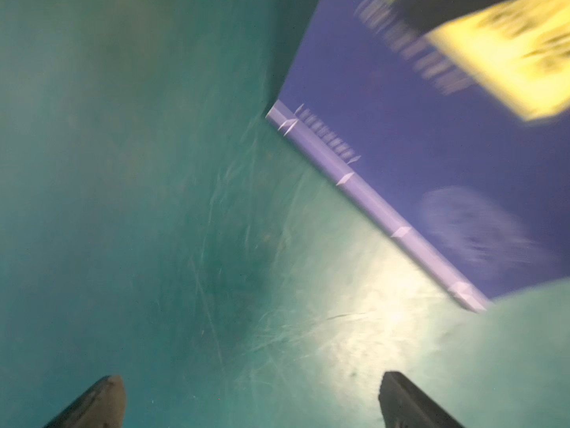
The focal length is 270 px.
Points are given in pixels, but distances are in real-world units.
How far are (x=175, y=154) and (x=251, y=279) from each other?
0.347ft

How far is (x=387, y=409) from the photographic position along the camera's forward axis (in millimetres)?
95

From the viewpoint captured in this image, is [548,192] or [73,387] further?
[73,387]

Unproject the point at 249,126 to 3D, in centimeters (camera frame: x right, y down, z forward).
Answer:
(-2.7, -6.0, 19.3)

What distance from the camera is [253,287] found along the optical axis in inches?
7.70

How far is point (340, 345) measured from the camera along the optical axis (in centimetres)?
19.6

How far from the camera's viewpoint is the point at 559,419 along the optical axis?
0.197m

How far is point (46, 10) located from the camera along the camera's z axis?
19.4 centimetres

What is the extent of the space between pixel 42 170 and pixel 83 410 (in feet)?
0.682

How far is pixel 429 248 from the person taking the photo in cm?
19.1

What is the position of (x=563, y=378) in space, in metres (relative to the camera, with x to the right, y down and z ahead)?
(0.183, 0.102, 0.197)

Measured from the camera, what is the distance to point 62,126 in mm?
195

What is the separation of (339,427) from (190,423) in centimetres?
11.3

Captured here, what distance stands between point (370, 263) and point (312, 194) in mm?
61

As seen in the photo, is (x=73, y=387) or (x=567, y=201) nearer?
(x=567, y=201)

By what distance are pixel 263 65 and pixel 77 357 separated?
26.2 centimetres

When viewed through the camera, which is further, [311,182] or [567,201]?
[311,182]

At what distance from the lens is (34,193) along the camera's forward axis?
196 millimetres

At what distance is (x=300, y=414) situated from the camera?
197 millimetres

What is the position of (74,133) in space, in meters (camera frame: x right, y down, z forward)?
(-0.170, -0.060, 0.195)

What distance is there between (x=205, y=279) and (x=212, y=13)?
186 mm
